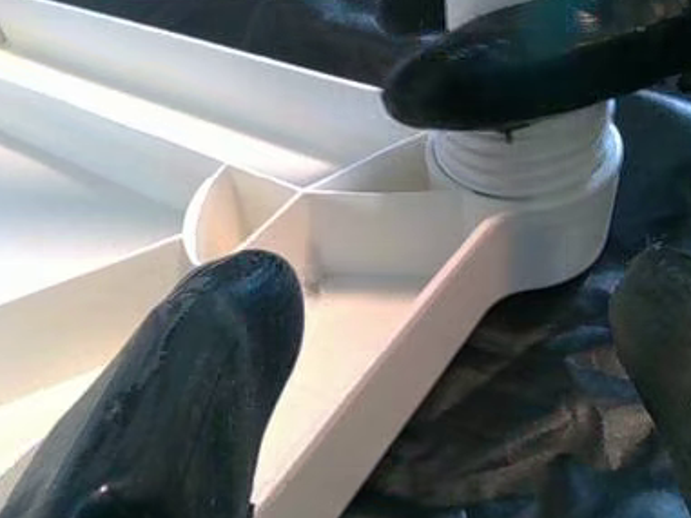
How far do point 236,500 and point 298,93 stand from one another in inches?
7.92

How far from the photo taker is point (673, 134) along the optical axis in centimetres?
24.9

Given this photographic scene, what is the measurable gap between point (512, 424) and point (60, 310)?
121mm

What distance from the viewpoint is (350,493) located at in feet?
0.590

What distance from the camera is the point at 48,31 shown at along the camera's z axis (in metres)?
0.339

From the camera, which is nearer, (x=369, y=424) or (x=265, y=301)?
(x=265, y=301)

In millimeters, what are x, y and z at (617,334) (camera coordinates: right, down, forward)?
(38, 11, 103)

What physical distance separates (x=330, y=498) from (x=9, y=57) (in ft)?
0.935

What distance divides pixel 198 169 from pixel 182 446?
182 millimetres

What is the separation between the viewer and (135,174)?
0.264 meters

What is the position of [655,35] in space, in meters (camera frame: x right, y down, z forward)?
(0.068, -0.049, 0.155)

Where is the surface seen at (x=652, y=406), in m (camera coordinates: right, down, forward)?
(0.038, 0.018, 0.091)

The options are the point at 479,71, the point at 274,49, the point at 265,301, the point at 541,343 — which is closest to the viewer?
the point at 265,301

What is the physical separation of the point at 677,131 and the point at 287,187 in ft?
0.458

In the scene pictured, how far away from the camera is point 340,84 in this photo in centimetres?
24.6

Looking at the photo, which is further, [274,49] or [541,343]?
[274,49]

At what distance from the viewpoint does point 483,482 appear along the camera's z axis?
179mm

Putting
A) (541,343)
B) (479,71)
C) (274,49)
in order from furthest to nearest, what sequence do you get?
1. (274,49)
2. (541,343)
3. (479,71)

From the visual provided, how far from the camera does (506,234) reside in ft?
0.674

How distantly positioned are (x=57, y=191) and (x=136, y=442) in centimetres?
22.9

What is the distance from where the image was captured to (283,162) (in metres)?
0.278

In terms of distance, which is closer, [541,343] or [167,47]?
[541,343]

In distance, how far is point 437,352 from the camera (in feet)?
0.633
